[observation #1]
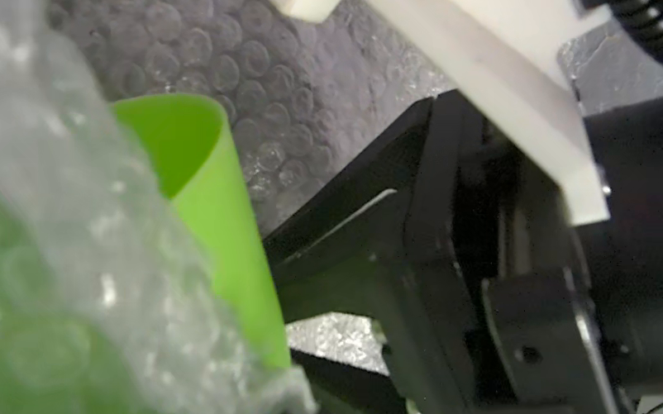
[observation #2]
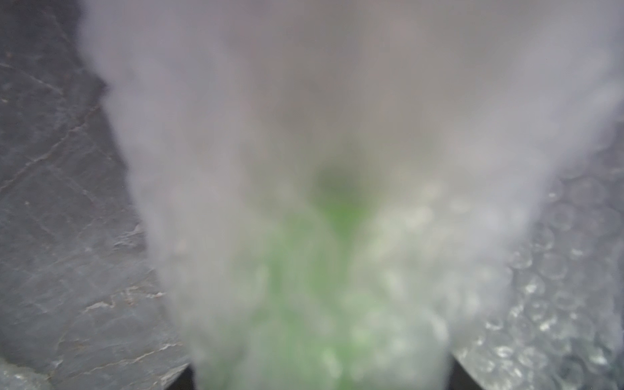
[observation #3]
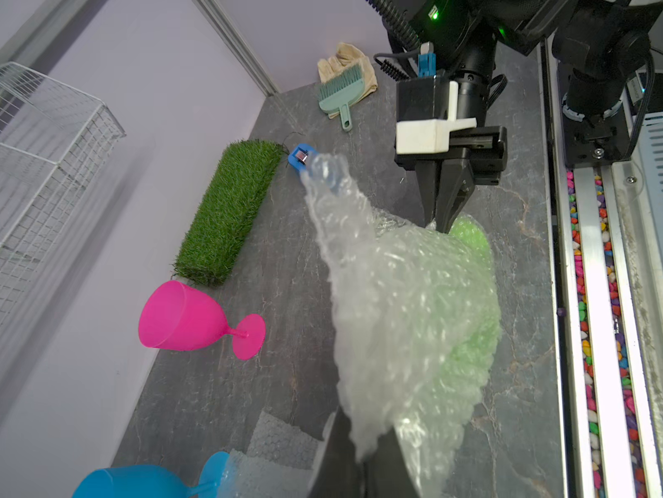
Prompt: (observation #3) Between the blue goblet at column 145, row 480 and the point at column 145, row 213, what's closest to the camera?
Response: The blue goblet at column 145, row 480

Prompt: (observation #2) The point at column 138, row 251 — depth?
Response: 115 mm

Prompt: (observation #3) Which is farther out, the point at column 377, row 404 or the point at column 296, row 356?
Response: The point at column 296, row 356

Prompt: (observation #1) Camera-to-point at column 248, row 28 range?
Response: 166 mm

